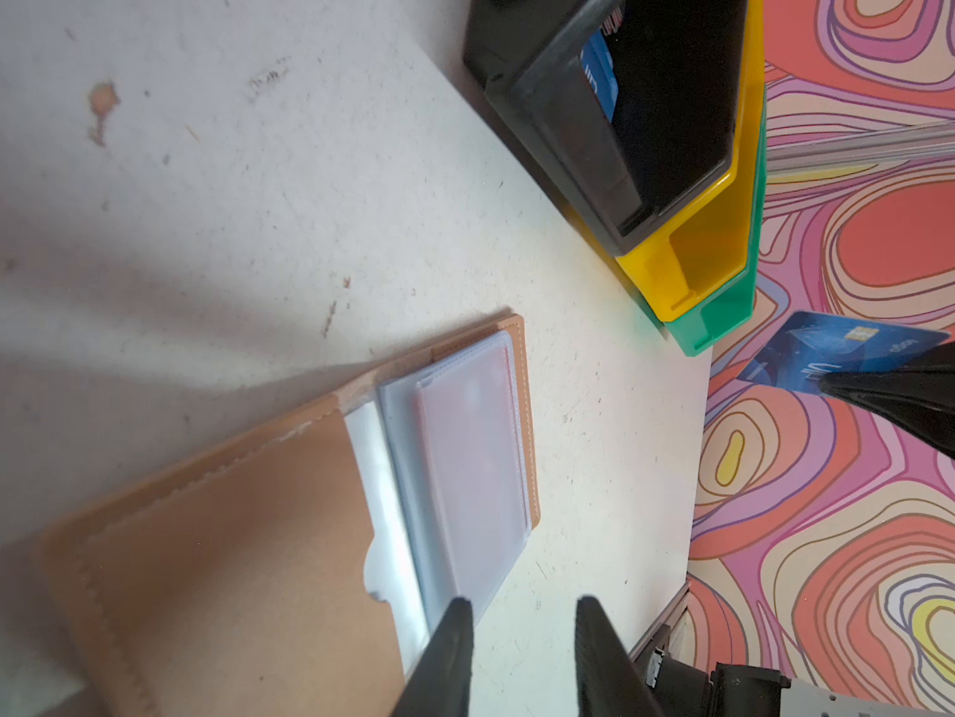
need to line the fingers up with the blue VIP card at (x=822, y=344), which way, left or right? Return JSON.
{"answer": "right"}

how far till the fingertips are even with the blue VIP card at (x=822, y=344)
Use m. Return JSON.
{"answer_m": 0.115}

